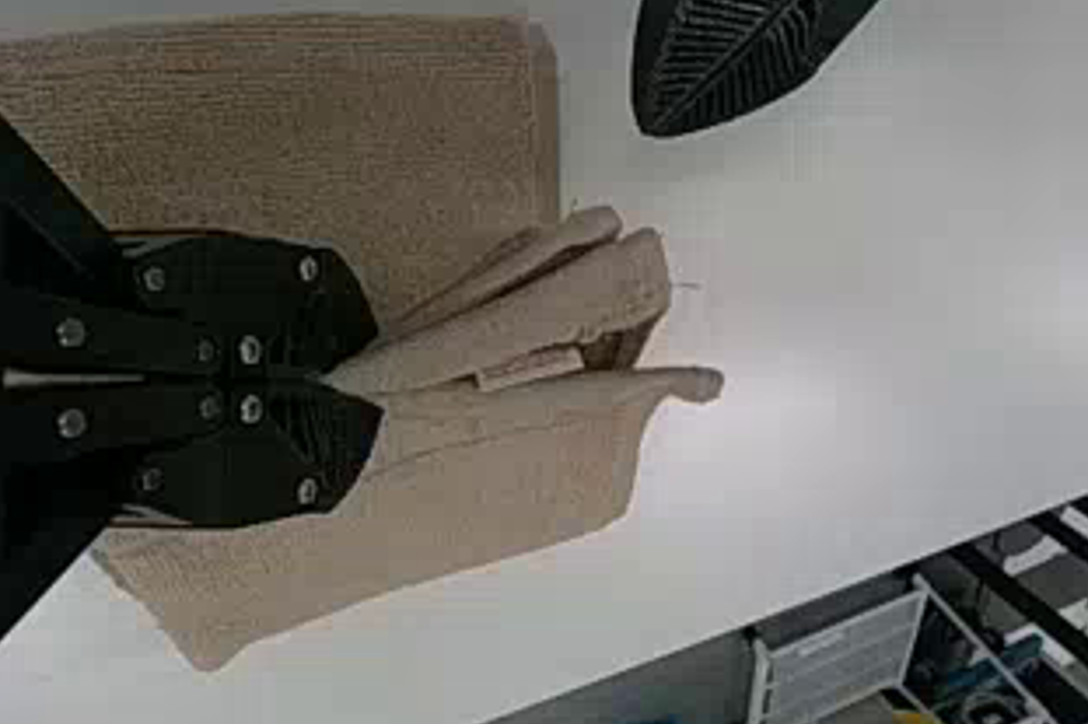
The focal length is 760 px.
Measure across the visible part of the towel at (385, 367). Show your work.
Real size ≈ 22.6 cm
Edge pixels: (310, 13), (431, 578)
Size in the image = sqrt((431 - 310)^2 + (578 - 13)^2) = 578 px
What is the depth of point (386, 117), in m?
0.260
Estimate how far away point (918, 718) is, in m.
2.182
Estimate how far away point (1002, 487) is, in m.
0.552
